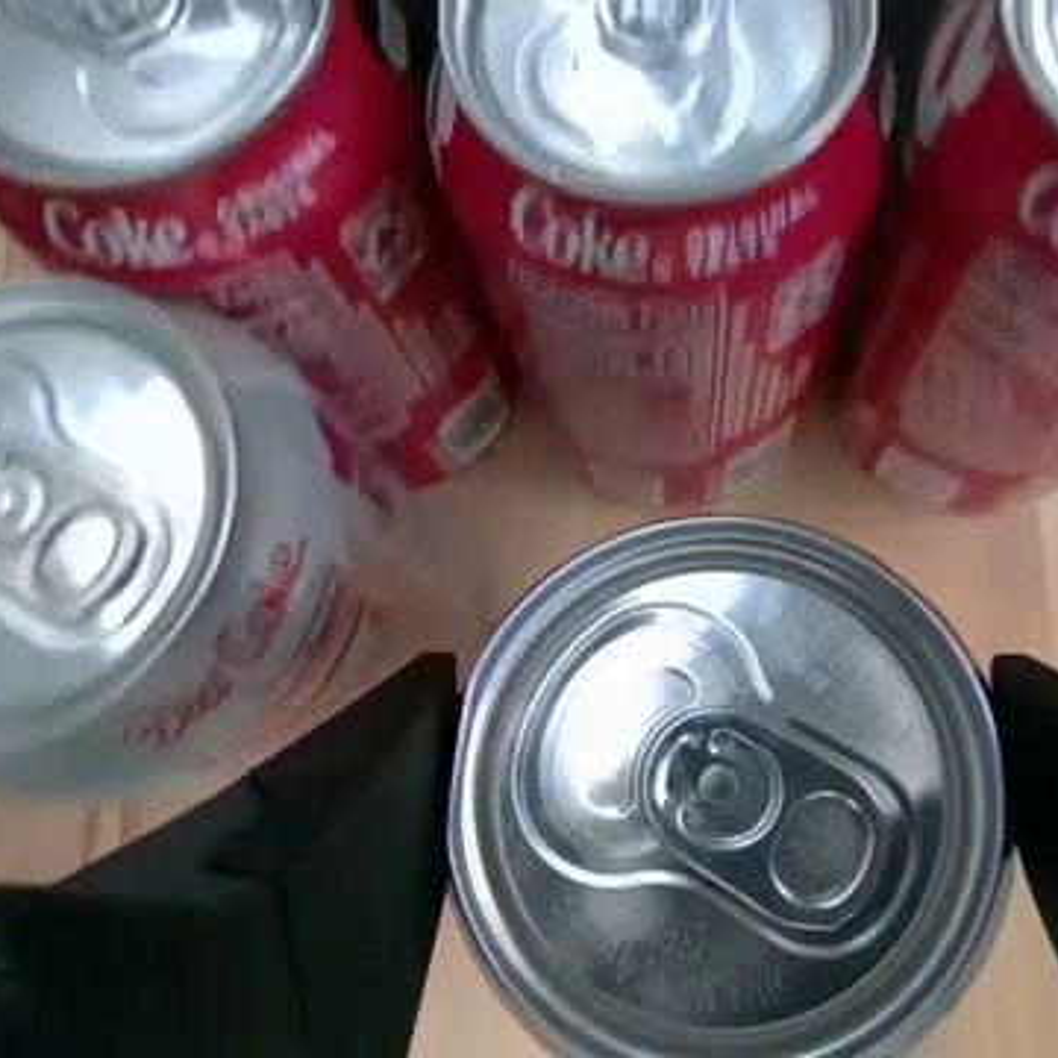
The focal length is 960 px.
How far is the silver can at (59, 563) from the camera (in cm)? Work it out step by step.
Real size ≈ 5.8 cm
Edge pixels: (43, 284), (73, 792)
Size in the image = √((73 − 43)² + (792 − 284)²) = 509 px
Distance = focal length × real size ÷ size in the image = 960 × 5.8 ÷ 509 = 10.9 cm
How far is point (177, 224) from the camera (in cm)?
11.9
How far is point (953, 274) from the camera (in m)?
0.136
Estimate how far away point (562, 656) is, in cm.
9.8
